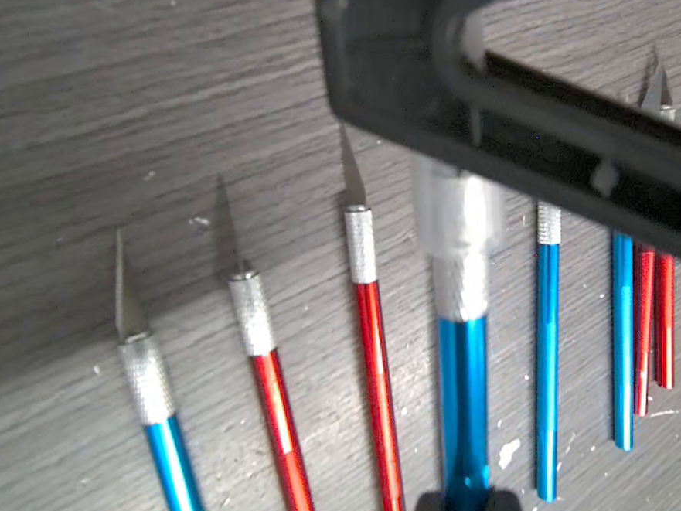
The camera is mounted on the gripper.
Looking at the spot at column 50, row 242 and the spot at column 604, row 15, the camera sits closer to the spot at column 50, row 242.
In this photo, of the spot at column 11, row 122 and the spot at column 301, row 250, the one closer to the camera is the spot at column 11, row 122.
The depth at the spot at column 200, row 336 is 15 cm.
The distance from the camera to the spot at column 206, row 240 is 14 cm.
Measured point to point, the spot at column 502, row 393 and the spot at column 206, row 240 are 11 cm apart.
Measured from the camera, the spot at column 502, row 393 is 18 cm away.
From the spot at column 11, row 122 to the spot at column 604, row 15 it is 18 cm.
